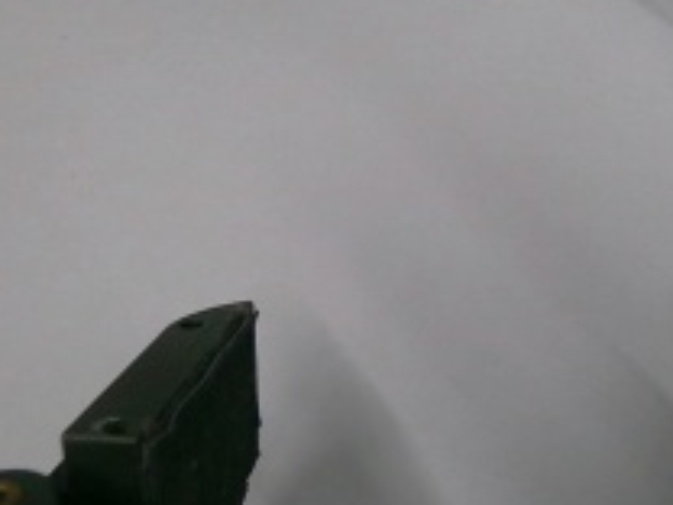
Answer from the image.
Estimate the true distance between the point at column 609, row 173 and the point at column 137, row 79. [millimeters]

Approx. 108 millimetres

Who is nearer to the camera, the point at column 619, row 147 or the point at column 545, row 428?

The point at column 545, row 428

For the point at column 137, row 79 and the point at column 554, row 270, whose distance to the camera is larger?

The point at column 137, row 79

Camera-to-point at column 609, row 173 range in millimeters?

Approx. 132 millimetres

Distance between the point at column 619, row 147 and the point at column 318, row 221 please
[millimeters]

Approx. 61 millimetres

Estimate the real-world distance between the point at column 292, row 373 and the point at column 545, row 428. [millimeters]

Approx. 43 millimetres

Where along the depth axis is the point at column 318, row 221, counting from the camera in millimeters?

Approx. 138 millimetres

